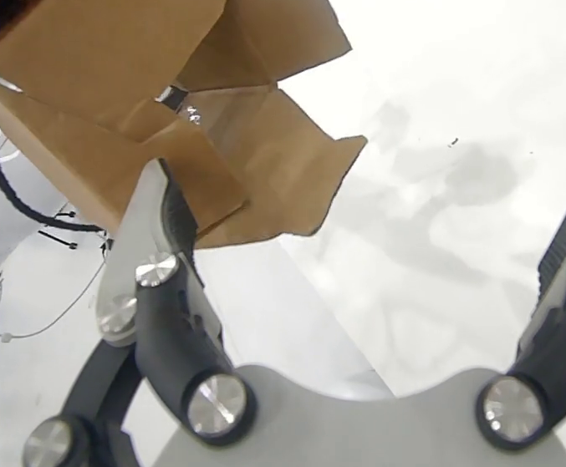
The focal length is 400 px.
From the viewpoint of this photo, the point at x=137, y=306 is 9.2 cm away.
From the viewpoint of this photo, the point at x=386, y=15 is 47.3 cm away.
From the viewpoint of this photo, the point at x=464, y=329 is 31.3 cm away.
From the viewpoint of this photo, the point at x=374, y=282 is 39.0 cm away.
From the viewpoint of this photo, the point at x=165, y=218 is 10.9 cm away.
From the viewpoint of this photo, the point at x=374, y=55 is 46.9 cm away.
